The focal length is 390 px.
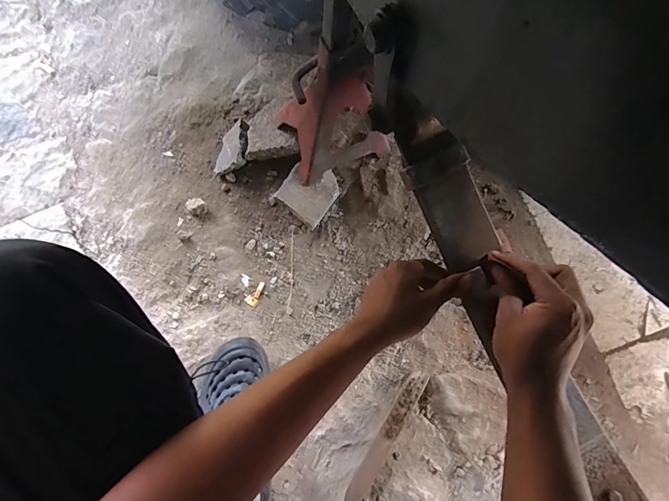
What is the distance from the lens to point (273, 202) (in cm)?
76.1

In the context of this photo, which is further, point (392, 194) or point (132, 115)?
point (132, 115)

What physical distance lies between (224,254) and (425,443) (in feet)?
1.564

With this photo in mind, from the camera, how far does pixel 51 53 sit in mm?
847

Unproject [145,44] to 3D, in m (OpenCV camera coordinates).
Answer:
(-0.423, -0.463, 0.872)

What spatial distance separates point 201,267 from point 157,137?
0.301 m

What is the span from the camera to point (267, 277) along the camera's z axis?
720 millimetres

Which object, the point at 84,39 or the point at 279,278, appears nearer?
the point at 279,278

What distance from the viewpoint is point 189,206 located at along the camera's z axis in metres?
0.752

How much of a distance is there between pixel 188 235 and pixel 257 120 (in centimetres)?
26.1

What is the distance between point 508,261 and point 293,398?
0.815ft

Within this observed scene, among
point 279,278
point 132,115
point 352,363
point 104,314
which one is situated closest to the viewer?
point 104,314

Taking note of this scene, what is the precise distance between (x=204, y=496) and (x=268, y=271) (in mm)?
459

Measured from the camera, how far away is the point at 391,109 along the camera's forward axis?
0.365m

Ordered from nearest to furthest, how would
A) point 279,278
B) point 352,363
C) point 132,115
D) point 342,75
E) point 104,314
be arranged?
point 104,314
point 352,363
point 342,75
point 279,278
point 132,115

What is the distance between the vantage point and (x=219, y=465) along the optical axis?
300mm

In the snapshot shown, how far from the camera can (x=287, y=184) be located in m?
0.732

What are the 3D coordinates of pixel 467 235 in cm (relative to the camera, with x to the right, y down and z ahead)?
(14.7, -1.7, 43.2)

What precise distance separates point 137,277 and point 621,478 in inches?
29.72

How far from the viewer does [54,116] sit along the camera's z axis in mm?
818

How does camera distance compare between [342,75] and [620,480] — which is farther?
[342,75]

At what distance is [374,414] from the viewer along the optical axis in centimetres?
64.3

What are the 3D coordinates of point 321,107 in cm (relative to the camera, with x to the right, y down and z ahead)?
(-2.0, -22.4, 60.7)
